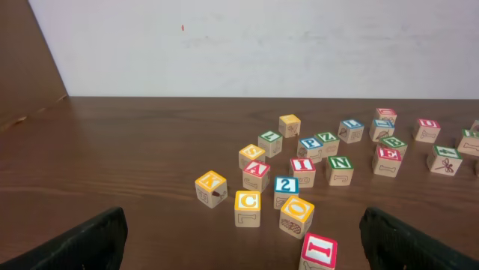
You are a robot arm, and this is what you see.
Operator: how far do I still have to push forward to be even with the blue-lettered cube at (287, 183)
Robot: It's 0.175 metres.
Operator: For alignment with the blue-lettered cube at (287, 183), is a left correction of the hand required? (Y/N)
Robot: N.
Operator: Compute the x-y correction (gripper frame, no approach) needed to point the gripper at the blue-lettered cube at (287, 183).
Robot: It's 0.057 metres right and 0.115 metres down.
